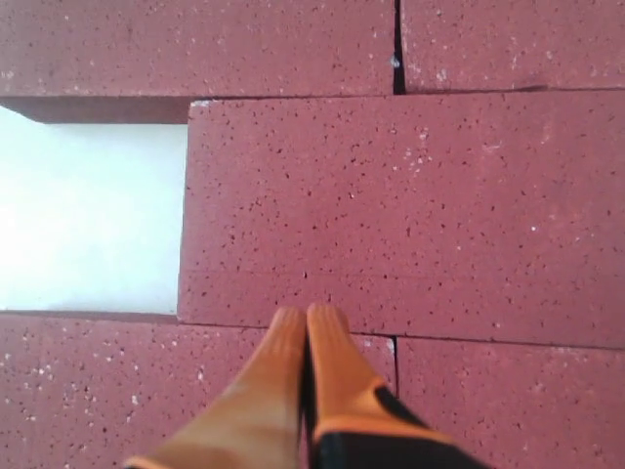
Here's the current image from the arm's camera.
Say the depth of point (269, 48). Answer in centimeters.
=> about 26.1 cm
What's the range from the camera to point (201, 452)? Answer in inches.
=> about 2.4 in
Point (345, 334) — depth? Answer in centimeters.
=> about 10.1 cm
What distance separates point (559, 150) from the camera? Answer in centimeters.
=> about 23.0 cm
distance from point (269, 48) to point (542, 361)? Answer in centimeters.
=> about 20.6 cm
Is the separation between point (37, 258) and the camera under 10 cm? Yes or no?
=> no
